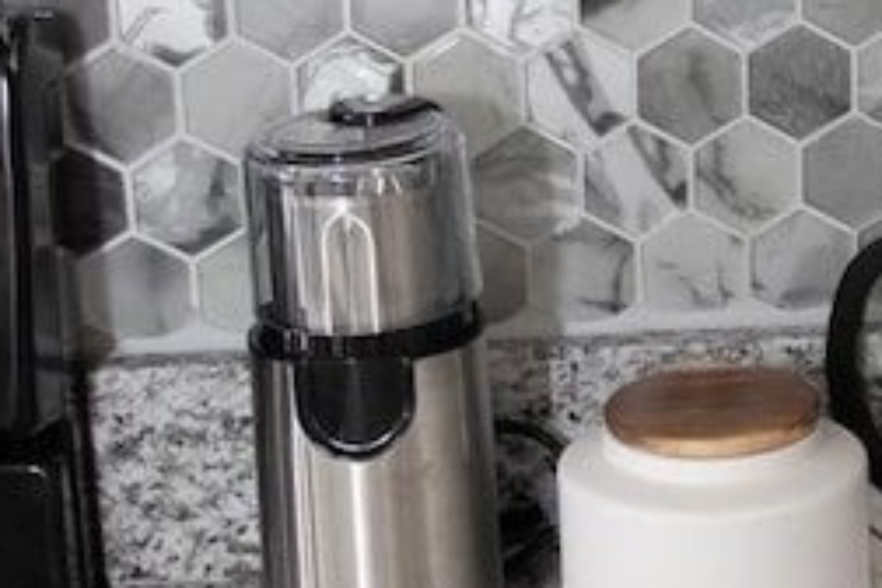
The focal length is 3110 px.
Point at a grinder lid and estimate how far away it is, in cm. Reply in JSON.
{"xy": [362, 222], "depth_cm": 128.7}
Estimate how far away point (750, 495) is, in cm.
124.0
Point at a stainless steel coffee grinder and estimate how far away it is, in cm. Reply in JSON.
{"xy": [369, 390], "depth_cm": 130.3}
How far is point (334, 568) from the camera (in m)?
1.327
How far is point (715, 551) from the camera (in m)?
1.234
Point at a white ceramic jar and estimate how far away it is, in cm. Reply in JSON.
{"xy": [715, 565], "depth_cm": 123.6}
